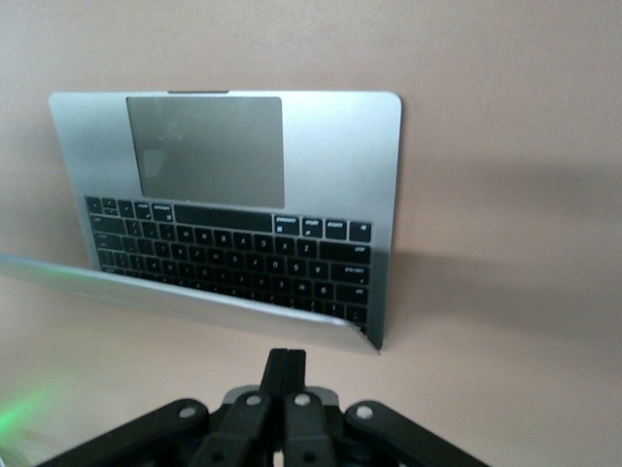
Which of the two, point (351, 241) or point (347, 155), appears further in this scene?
point (351, 241)

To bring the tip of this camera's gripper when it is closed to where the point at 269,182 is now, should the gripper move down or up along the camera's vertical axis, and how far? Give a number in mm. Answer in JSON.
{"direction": "up", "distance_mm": 101}

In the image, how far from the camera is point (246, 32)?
10.47 inches

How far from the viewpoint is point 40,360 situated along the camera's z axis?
0.491 metres

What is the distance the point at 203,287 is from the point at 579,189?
30.7cm

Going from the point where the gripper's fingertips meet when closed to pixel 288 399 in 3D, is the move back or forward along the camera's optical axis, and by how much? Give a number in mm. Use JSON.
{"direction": "back", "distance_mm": 45}

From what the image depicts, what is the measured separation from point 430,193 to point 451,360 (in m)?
0.146

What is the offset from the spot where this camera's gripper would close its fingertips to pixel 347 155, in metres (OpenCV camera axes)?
(0.035, -0.117, 0.106)

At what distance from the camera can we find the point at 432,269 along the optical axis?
0.290 m

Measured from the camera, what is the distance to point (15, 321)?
473mm

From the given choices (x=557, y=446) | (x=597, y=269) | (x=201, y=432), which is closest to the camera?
(x=201, y=432)

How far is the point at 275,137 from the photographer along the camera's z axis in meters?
0.280

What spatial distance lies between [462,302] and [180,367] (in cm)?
30.5

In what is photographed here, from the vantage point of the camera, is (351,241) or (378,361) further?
(378,361)

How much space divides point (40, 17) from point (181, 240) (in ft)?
0.707

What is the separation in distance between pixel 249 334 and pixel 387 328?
13.4 cm

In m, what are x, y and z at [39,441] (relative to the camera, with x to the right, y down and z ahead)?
(-0.418, 0.314, 0.570)

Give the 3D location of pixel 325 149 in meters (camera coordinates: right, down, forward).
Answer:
(0.008, -0.062, 0.273)

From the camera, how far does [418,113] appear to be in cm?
25.3

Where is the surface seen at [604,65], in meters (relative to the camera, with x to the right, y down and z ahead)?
(0.169, -0.098, 0.216)

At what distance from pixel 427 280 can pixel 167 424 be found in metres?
0.232

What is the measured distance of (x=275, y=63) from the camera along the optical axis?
0.879ft

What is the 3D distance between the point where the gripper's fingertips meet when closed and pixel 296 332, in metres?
0.171

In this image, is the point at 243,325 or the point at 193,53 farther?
the point at 243,325

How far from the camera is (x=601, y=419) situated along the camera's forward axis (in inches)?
11.61

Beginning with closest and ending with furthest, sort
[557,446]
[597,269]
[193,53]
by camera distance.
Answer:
[597,269] < [193,53] < [557,446]

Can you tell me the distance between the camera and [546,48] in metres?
0.220
